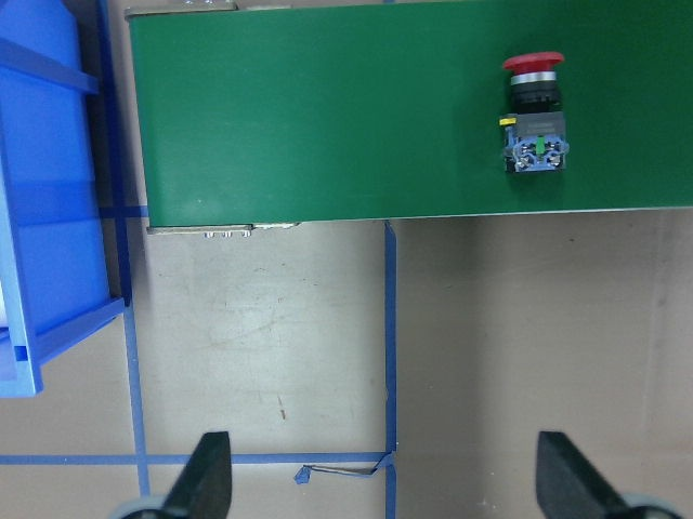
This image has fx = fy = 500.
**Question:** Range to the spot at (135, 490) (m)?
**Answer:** 0.486 metres

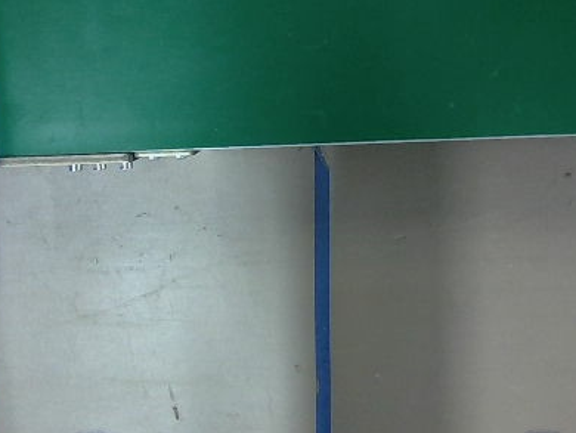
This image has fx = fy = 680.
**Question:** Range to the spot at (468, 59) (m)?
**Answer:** 0.367 metres

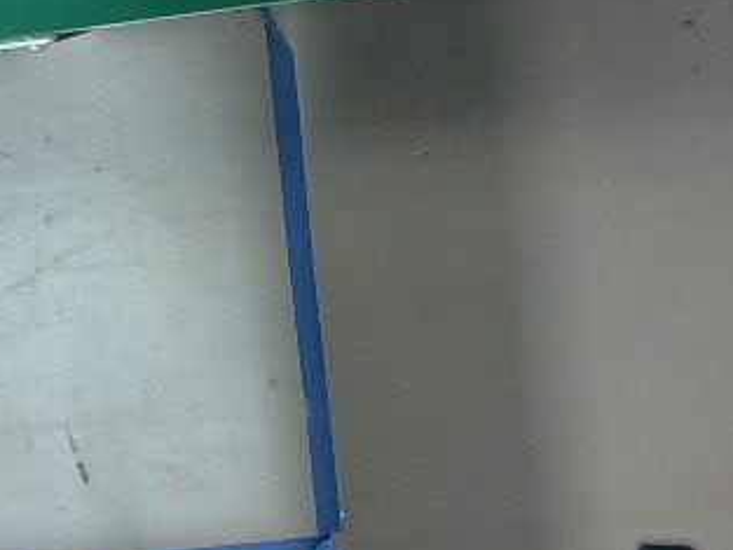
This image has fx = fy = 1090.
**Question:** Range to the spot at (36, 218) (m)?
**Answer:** 0.427 metres

